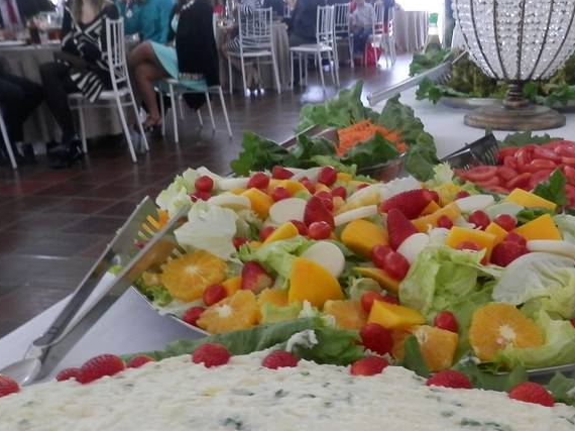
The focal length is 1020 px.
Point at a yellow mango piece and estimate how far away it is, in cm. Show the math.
Pixel: (312, 284)
Endpoints: (291, 274), (343, 297)
Size in the image = sqrt((343 - 291)^2 + (297 - 274)^2) = 57 px
Actual size: about 4.5 cm
Distance = focal length * actual size / size in the image = 1020 * 4.5 / 57 = 80.5 cm
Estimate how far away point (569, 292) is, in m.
0.77
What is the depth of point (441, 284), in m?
0.80
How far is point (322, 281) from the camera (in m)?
0.80
